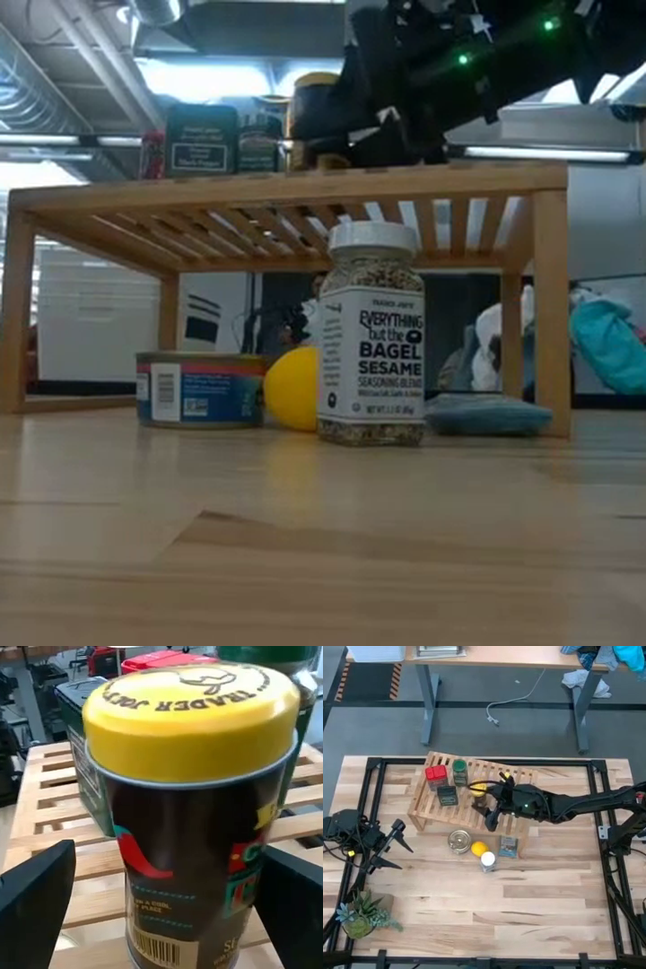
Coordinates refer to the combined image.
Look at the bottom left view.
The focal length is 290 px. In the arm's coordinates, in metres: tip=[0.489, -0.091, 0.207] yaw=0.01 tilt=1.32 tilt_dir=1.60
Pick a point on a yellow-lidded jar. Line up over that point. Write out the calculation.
Yellow-lidded jar: at (192, 817)
Going straight down, the gripper lands at: (163, 922)
Error right in the picture ≈ 0.006 m
Error up in the picture ≈ -0.029 m, after correcting for the viewing angle (in raw pixels, the point is above the landing spot)
Picture right, in the arm's axes = (cos(yaw), sin(yaw)) = (cos(0.01), sin(0.01)) = (1.000, 0.010)
Picture up, in the arm's axes = (-sin(yaw), cos(yaw)) = (-0.010, 1.000)
Move = error right * picture right + error up * picture up = 0.006 * (1.000, 0.010) + (-0.029) * (-0.010, 1.000) = (0.006, -0.029) m
Target = tip + move = (0.489, -0.091) + (0.006, -0.029) = (0.495, -0.120) m
Length of the move = sqrt(0.006^2 + (-0.029)^2) = 0.030 m
Lined up to begin with (within 0.02 m)? 0.030 >= 0.02, so no
